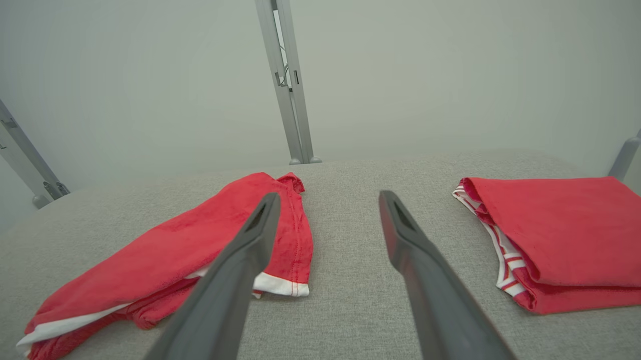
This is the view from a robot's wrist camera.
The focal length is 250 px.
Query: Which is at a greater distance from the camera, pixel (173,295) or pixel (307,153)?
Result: pixel (307,153)
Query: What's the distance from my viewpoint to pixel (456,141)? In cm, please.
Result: 72.7 cm
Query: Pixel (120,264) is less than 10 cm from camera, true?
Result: nope
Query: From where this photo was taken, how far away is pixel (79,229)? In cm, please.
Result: 38.7 cm
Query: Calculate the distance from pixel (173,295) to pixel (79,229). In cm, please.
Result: 30.7 cm
